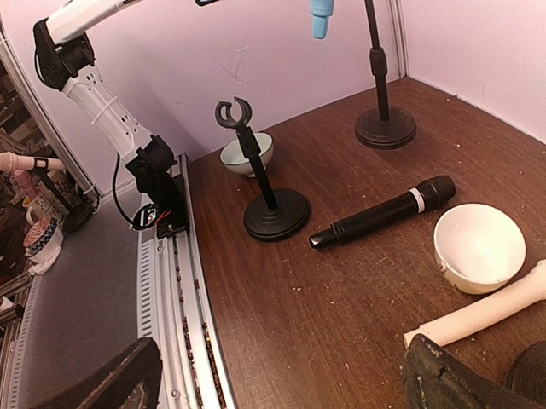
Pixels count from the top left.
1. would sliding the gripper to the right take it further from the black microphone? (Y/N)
N
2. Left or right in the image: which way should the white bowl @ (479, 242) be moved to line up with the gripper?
Left
